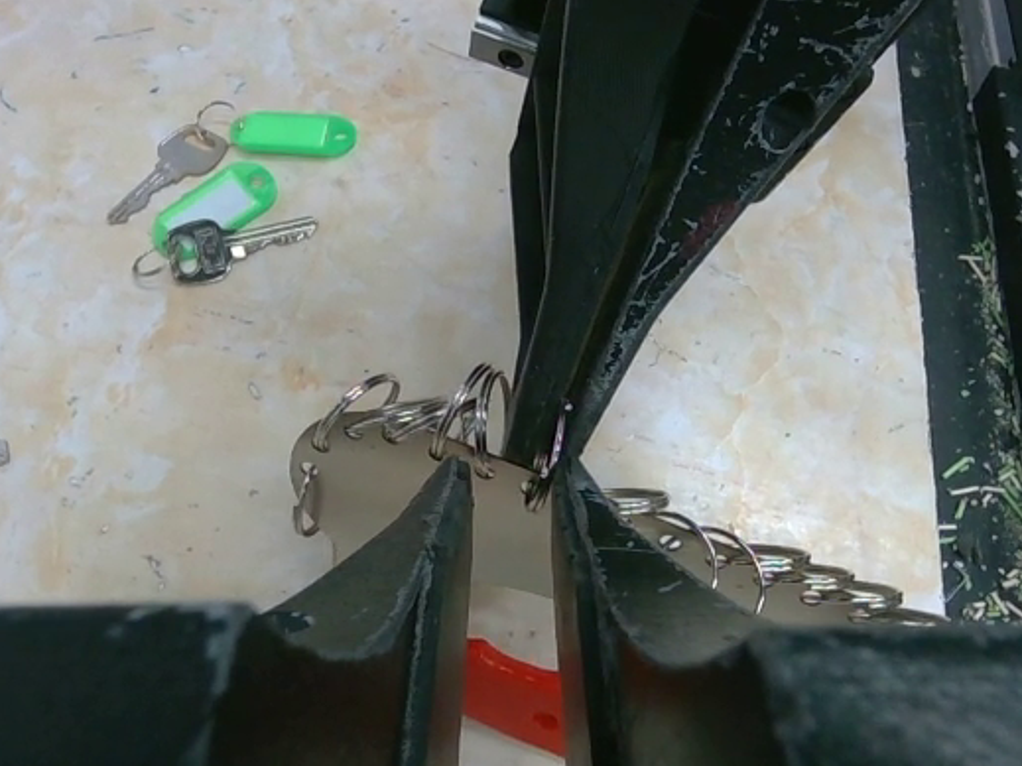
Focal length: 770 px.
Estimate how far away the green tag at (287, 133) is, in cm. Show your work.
Actual size: about 4.8 cm
Endpoints: (231, 131), (357, 137)
Size in the image = sqrt((357 - 231)^2 + (137 - 131)^2) = 126 px
Depth = focal length * actual size / size in the image = 770 * 4.8 / 126 = 29.3 cm
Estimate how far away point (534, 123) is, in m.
0.172
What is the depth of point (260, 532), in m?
0.228
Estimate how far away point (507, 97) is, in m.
0.316
